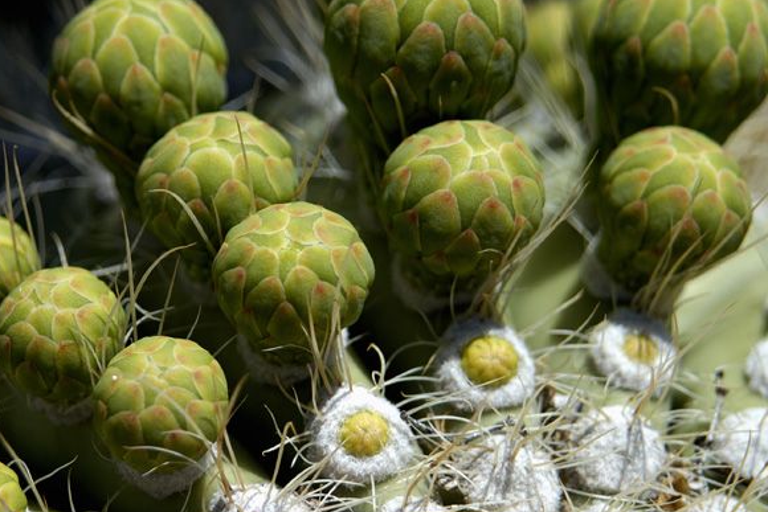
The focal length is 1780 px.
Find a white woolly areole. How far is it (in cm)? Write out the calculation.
Position in the image: (506, 478)
Edges: (452, 459), (560, 498)
Apparent size = sqrt((560 - 452)^2 + (498 - 459)^2) = 115 px
Physical size: about 1.2 cm
Depth = focal length * physical size / apparent size = 1780 * 1.2 / 115 = 18.6 cm
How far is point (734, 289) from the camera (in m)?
0.207
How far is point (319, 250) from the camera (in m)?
0.177
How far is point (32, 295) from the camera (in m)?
0.184
